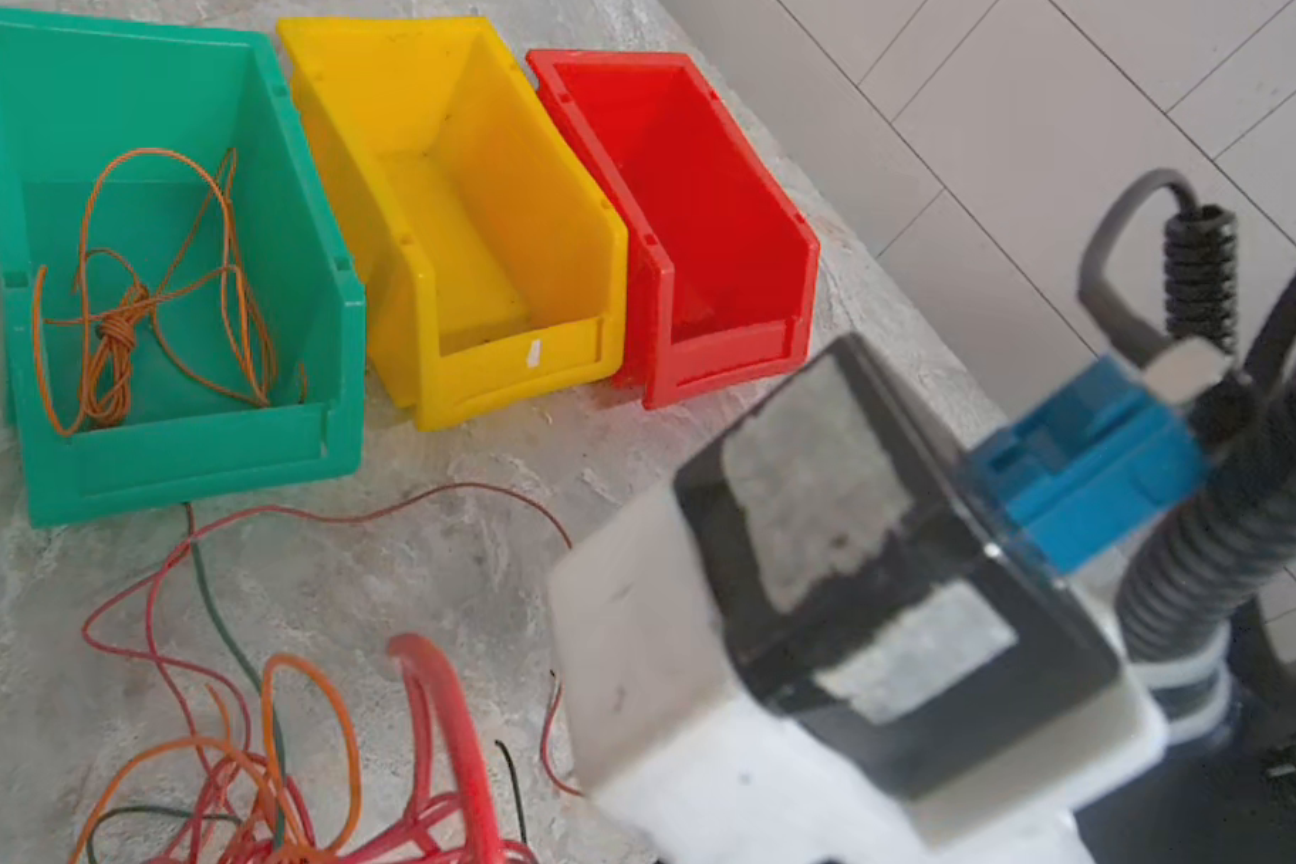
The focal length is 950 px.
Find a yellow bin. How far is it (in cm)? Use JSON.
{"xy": [473, 213], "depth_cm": 51.2}
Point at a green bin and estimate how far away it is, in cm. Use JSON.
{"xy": [85, 88], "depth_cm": 38.9}
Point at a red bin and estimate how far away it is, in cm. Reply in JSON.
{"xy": [719, 230], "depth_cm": 53.7}
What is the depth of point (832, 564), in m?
0.09
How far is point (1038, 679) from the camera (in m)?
0.09
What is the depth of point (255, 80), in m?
0.41
